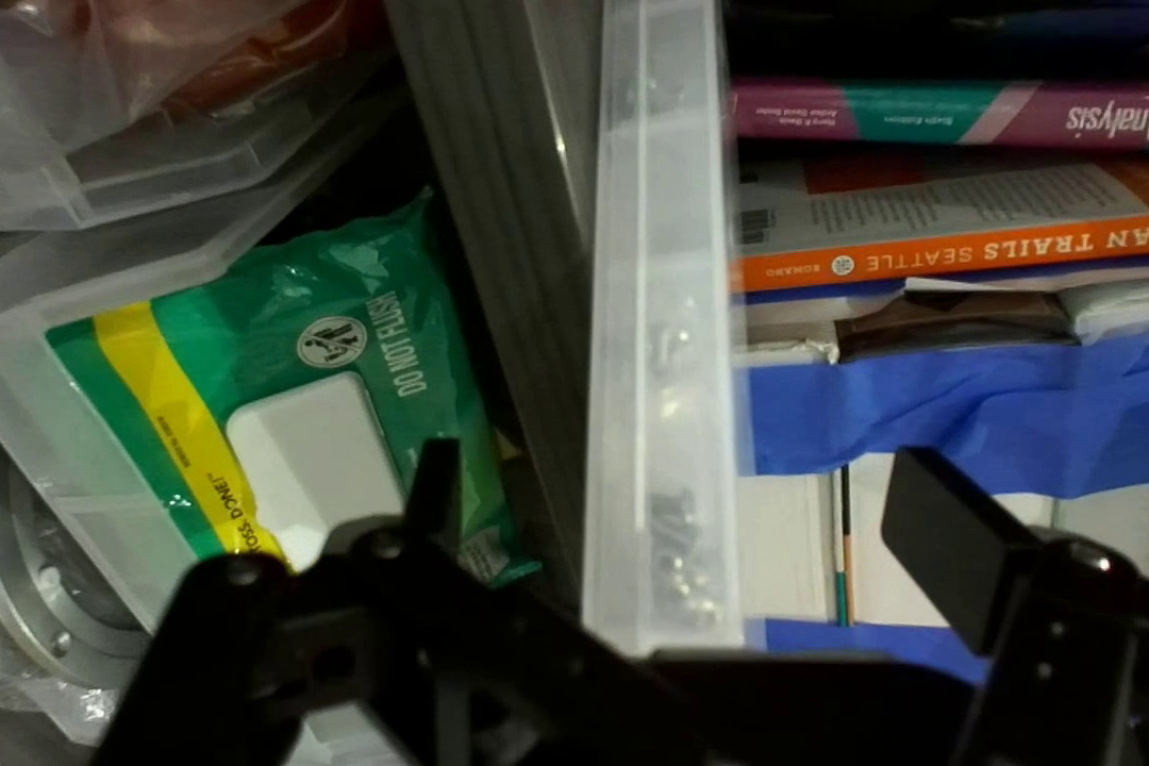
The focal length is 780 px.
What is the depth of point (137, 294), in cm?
26.5
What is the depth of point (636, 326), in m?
0.141
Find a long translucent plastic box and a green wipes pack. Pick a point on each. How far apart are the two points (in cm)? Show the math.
Long translucent plastic box: at (662, 319), depth ≈ 14.0 cm
Green wipes pack: at (323, 350), depth ≈ 33.6 cm
Difference across the image ≈ 11.4 cm
Depth difference = 33.6 − 14.0 = 19.6 cm
Distance = √(difference across the image² + depth difference²) = √(11.4² + 19.6²) = 22.7 cm
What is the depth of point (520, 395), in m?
0.180
